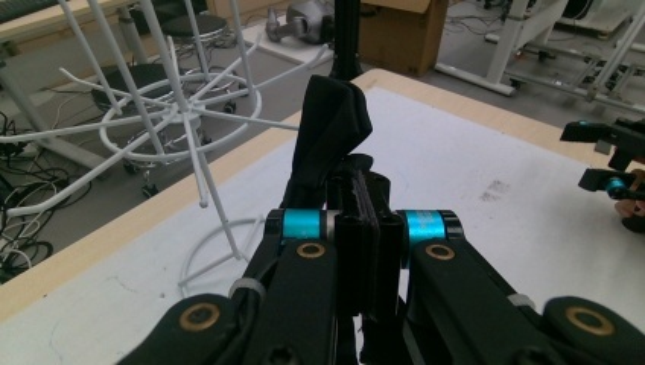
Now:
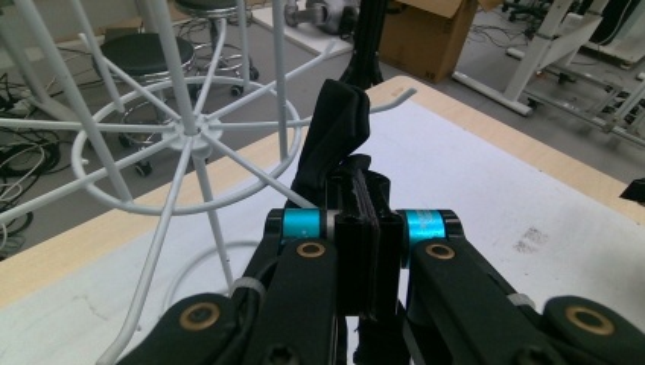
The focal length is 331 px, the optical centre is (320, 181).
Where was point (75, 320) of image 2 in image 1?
[110, 295]
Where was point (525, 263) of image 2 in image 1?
[490, 210]
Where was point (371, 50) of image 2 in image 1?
[351, 52]
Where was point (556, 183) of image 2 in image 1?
[517, 141]
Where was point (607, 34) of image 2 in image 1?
[580, 7]
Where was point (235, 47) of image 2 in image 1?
[223, 68]
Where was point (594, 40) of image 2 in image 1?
[567, 15]
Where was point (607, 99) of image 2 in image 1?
[587, 70]
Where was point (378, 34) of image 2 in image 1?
[355, 36]
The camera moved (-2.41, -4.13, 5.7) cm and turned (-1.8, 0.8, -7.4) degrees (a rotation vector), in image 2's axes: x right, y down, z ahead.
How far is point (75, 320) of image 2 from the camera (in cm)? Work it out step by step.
In image 1: (110, 295)
Lens distortion: small
Corrected for the turn = (110, 295) rotated by (1.8, -0.8, 7.4) degrees = (93, 256)
Shift in y = 256 - 320 = -64 px
Pixels from centre = 256 - 181 = 75 px
Depth = (focal length * move down - pixels from centre * move ahead) / shift = (331 * (-4.13) - 75 * 5.7) / (-64) = (-1367.03 - 427.5) / (-64) = -1794.53 / (-64) = 28.0 cm
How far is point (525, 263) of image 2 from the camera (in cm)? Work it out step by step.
In image 1: (490, 210)
Lens distortion: small
Corrected for the turn = (490, 210) rotated by (1.8, -0.8, 7.4) degrees = (479, 221)
Shift in x = 479 - 525 = -46 px
Pixels from centre = 479 - 320 = 159 px
Depth = (focal length * move right - pixels from centre * move ahead) / shift = (331 * (-2.41) - 159 * 5.7) / (-46) = (-797.71 - 906.3) / (-46) = -1704.01 / (-46) = 37.0 cm
